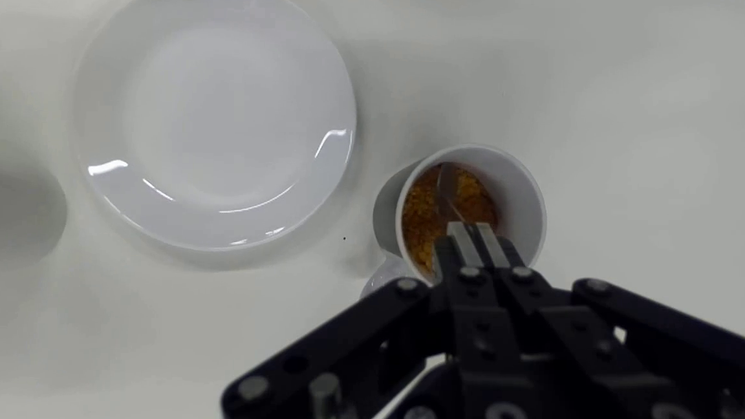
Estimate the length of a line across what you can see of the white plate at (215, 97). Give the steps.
Physical size: about 18.8 cm
Edges: (74, 115), (355, 115)
Size in the image = 355 - 74 = 281 px
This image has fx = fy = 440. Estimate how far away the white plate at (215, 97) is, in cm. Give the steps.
Distance from the camera = focal length * physical size / size in the image = 440 * 18.8 / 281 = 29.4 cm
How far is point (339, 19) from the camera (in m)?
0.34
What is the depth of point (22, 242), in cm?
29.4
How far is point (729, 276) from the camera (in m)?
0.38
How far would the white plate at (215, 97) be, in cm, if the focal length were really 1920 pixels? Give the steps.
Distance from the camera = focal length * physical size / size in the image = 1920 * 18.8 / 281 = 128.5 cm
